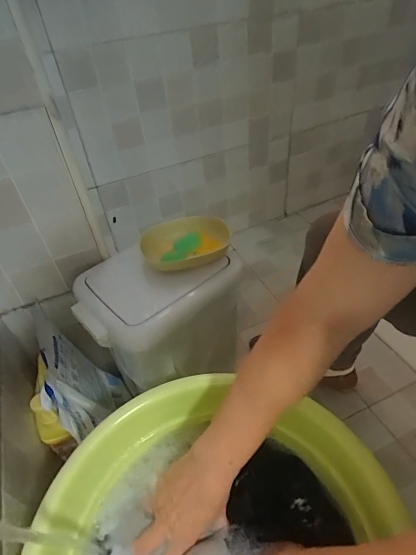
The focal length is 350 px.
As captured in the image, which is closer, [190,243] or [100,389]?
[190,243]

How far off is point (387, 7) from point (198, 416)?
4.241 feet

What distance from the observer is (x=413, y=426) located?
73.7cm

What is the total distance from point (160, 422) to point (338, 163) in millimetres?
1126

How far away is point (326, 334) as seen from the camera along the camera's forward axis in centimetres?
31.9

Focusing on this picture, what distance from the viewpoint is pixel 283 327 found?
334 mm

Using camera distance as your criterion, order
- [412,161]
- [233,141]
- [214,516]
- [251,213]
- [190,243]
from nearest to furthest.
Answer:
[412,161], [214,516], [190,243], [233,141], [251,213]

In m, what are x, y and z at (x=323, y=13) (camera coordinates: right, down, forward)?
(0.307, -0.703, 0.943)

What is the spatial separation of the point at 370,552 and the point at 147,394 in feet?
0.902

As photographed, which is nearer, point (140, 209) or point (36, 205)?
point (36, 205)

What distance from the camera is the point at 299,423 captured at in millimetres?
438

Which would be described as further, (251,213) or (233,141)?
(251,213)

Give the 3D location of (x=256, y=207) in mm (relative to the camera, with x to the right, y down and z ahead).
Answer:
(161, -233, 1172)

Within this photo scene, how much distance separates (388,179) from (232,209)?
0.897m

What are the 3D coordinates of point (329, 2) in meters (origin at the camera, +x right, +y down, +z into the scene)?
(0.321, -0.726, 0.934)

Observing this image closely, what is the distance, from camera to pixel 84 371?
69.3 cm

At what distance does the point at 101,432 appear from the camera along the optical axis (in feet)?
1.367

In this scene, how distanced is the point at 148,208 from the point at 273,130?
439 mm

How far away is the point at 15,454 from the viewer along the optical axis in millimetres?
486

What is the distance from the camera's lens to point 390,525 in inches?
12.41

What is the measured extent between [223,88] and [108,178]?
1.207 feet

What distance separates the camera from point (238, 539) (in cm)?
40.3

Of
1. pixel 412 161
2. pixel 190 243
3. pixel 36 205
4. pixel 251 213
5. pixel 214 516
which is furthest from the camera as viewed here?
pixel 251 213
